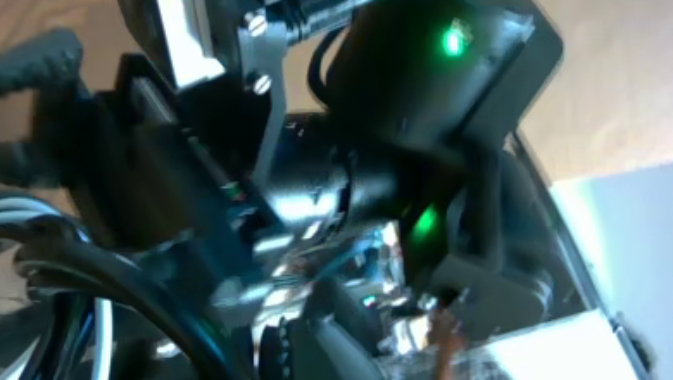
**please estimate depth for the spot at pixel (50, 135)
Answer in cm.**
20.8

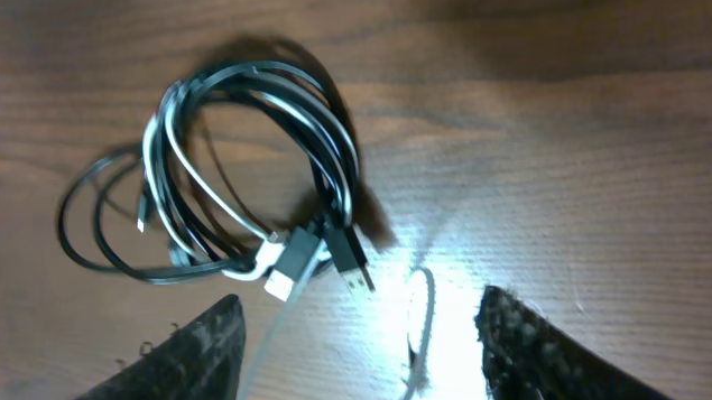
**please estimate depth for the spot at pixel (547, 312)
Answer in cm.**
16.9

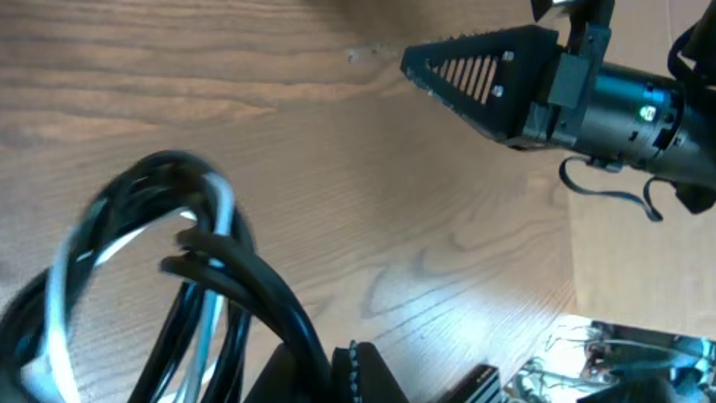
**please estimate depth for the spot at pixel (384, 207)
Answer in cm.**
51.2

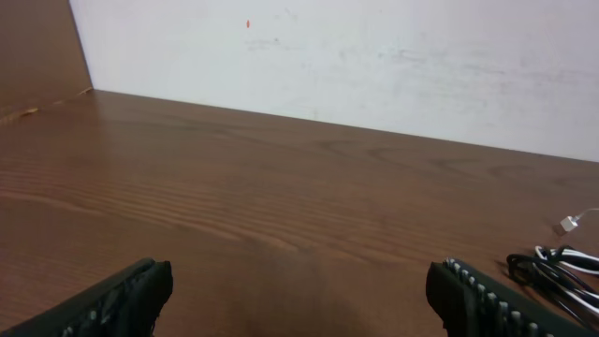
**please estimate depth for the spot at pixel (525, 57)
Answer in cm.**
50.6

